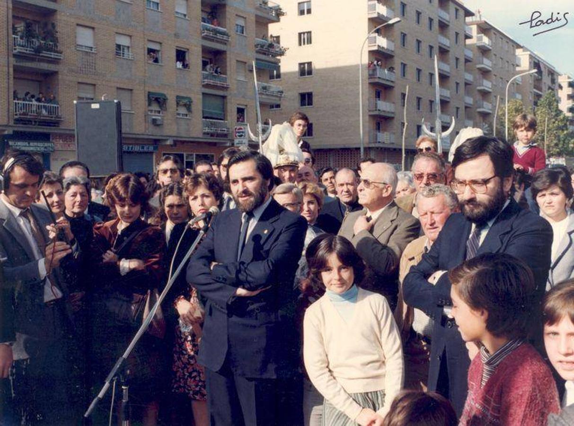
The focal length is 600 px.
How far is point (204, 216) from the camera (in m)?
3.766
